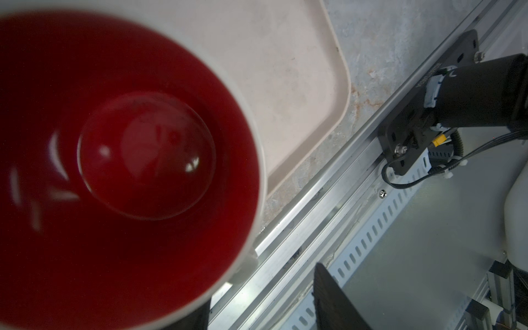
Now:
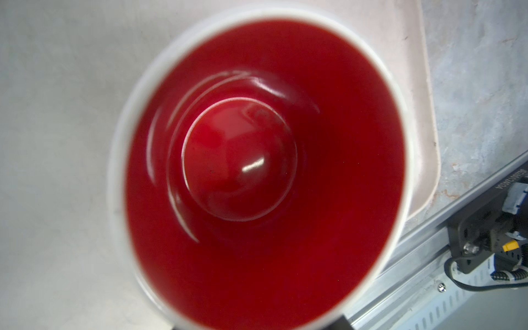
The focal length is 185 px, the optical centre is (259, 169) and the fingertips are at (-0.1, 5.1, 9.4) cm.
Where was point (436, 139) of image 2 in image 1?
[337, 44]
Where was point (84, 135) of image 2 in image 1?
out of view
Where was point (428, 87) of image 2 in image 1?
out of view
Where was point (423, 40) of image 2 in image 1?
out of view
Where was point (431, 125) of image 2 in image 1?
[329, 28]
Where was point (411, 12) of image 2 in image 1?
out of view
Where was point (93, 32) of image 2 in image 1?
out of view
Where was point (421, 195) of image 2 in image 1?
[339, 109]
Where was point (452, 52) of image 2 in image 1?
out of view
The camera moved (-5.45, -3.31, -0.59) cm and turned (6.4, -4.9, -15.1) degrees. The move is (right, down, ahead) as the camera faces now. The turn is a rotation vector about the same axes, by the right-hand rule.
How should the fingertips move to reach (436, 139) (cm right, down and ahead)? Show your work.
In image 1: (337, 44)
Lens distortion: small
With the camera's turn undone = (337, 44) rotated by (-6.4, 4.9, 15.1) degrees = (378, 93)
Shift in x = 378 - 436 = -58 px
Pixels from centre = 378 - 259 = 119 px
Depth = (focal length * move right - pixels from centre * move ahead) / shift = (185 * (-5.45) - 119 * (-0.59)) / (-58) = (-1008.25 - (-70.21)) / (-58) = -938.04 / (-58) = 16.2 cm
Right of the camera ≈ 15.5 cm
Down from the camera ≈ -2.4 cm
Offset = (right, down, depth) - fingertips = (15.5, -2.4, 16.2) - (-0.1, 5.1, 9.4) = (15.6, -7.5, 6.8) cm
Is that point where the fingertips would close? no
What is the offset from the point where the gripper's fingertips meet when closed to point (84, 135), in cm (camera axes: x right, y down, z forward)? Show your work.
In image 1: out of view, so can't triangulate
Depth ≈ 10.1 cm
Right of the camera ≈ -9.6 cm
Down from the camera ≈ -1.7 cm
Offset = (right, down, depth) - fingertips = (-9.6, -1.7, 10.1) - (-0.1, 5.1, 9.4) = (-9.5, -6.8, 0.7) cm
Is that point where the fingertips would close? no
